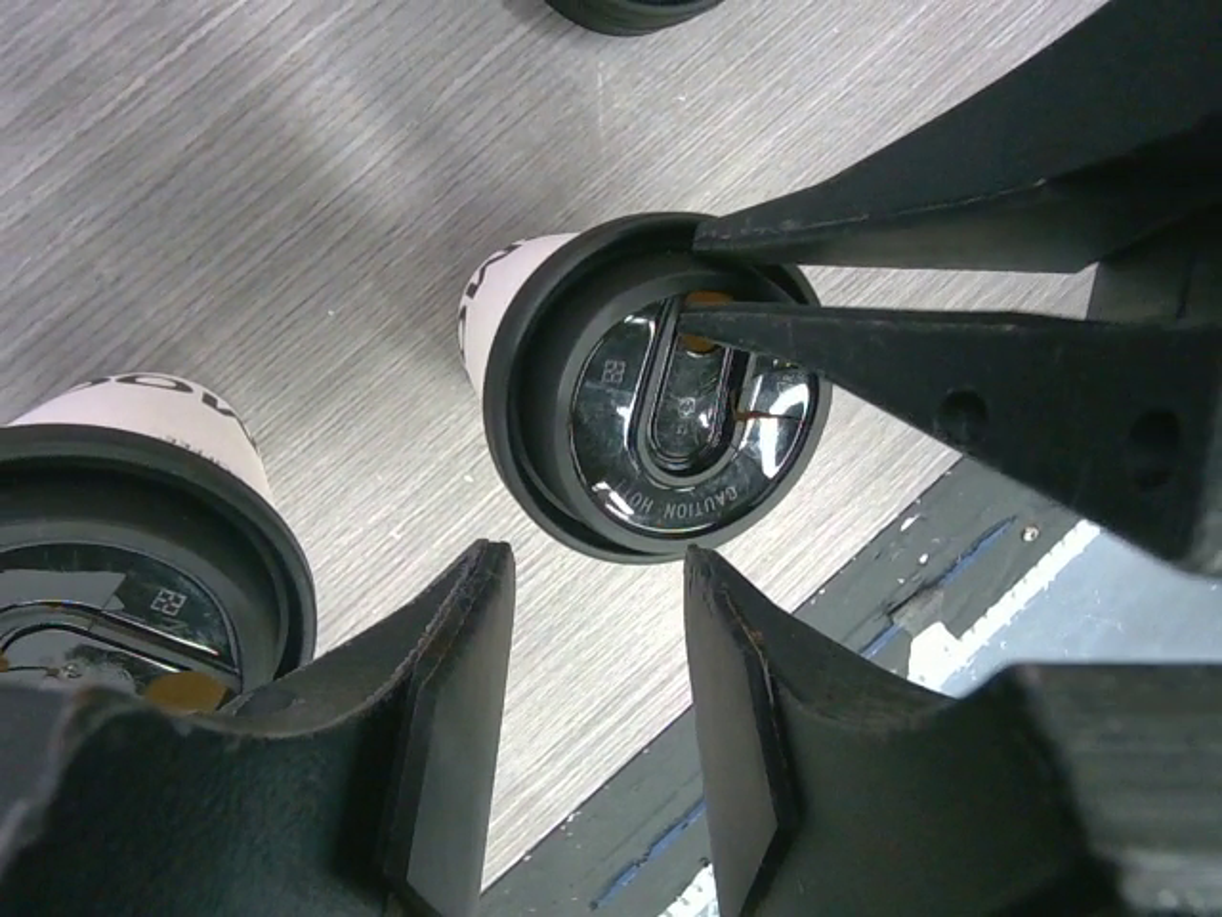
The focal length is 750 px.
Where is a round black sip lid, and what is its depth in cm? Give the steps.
Location: (646, 440)
Endpoints: (572, 544), (724, 262)
Apparent span = √((724 − 572)² + (544 − 262)²) = 320 px
Actual span ≈ 7.3 cm
Distance from the camera = focal length × actual span / apparent span = 750 × 7.3 / 320 = 17.1 cm
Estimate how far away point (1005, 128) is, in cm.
9.6
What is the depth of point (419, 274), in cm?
25.5
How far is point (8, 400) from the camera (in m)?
0.221
